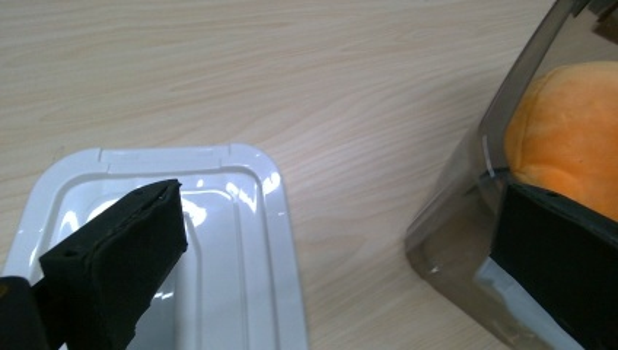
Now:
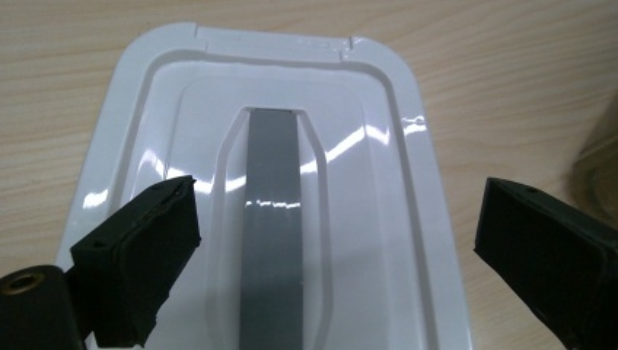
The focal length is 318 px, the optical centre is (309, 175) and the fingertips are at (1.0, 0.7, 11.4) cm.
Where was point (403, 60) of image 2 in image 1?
[270, 159]
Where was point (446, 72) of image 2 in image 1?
[315, 159]
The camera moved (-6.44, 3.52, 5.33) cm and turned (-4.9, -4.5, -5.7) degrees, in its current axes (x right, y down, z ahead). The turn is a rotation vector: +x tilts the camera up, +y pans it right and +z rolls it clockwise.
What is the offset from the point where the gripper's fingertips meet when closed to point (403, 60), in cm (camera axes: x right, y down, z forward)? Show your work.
In image 1: (270, 159)
Lens distortion: small
With the camera's turn undone = (270, 159) rotated by (4.9, 4.5, 5.7) degrees = (298, 129)
Parallax in x = 298 - 403 = -105 px
Pixels from centre = 298 - 309 = -11 px
Depth = (focal length × move right - pixels from centre × move ahead) / parallax = (318 × (-6.44) - (-11) × 5.33) / (-105) = (-2047.92 - (-58.63)) / (-105) = -1989.29 / (-105) = 18.9 cm
Right of the camera = (x - centre x) × depth / focal length = (403 - 309) × 18.9 / 318 = 5.6 cm
Down from the camera = (y - centre y) × depth / focal length = (60 - 175) × 18.9 / 318 = -6.8 cm
From the fingertips = (right, down, depth) - fingertips = (5.6, -6.8, 18.9) - (1.0, 0.7, 11.4) = (4.6, -7.5, 7.5) cm
If I closed now, would that point be between the fingertips? no
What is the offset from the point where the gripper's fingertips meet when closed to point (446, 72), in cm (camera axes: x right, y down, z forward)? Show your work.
In image 1: (315, 159)
Lens distortion: small
With the camera's turn undone = (315, 159) rotated by (4.9, 4.5, 5.7) degrees = (343, 133)
Parallax in x = 343 - 446 = -103 px
Pixels from centre = 343 - 309 = 34 px
Depth = (focal length × move right - pixels from centre × move ahead) / parallax = (318 × (-6.44) - 34 × 5.33) / (-103) = (-2047.92 - 181.22) / (-103) = -2229.14 / (-103) = 21.6 cm
Right of the camera ≈ 9.5 cm
Down from the camera ≈ -7.1 cm
From the fingertips = (right, down, depth) - fingertips = (9.5, -7.1, 21.6) - (1.0, 0.7, 11.4) = (8.5, -7.8, 10.2) cm
If I closed now, would that point be between the fingertips? no
